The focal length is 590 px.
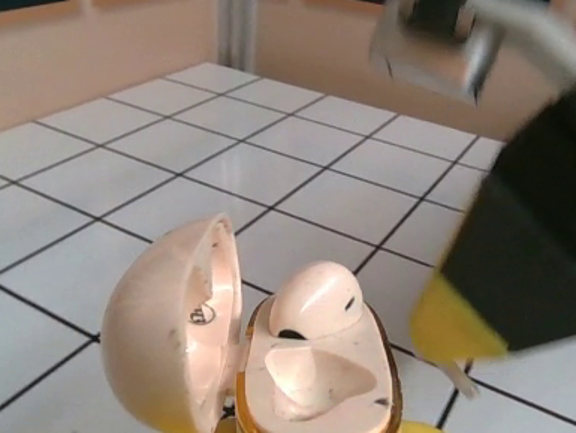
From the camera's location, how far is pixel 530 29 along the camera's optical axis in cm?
18.2

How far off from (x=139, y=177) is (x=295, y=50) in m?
0.393

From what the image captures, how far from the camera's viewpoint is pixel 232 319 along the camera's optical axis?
9.7 centimetres

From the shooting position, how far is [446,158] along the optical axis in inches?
24.59

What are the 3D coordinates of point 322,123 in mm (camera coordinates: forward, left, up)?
(685, -40, 106)

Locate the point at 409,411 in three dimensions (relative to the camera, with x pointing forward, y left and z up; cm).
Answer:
(32.2, -6.7, -10.8)

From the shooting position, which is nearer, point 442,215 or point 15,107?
point 442,215

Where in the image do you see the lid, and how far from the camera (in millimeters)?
(165,331), 67 millimeters

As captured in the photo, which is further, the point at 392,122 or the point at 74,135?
the point at 392,122

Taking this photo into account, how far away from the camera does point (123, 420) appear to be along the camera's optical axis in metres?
0.305

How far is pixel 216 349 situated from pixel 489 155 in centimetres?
60.6

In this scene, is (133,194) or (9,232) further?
(133,194)

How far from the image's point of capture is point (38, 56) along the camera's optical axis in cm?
61.7

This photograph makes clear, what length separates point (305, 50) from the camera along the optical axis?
838mm

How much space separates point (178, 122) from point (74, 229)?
23.4 centimetres

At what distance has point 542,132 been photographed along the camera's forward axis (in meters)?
0.176

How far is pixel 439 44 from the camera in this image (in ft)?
0.628

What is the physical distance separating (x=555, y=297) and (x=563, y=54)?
74 mm
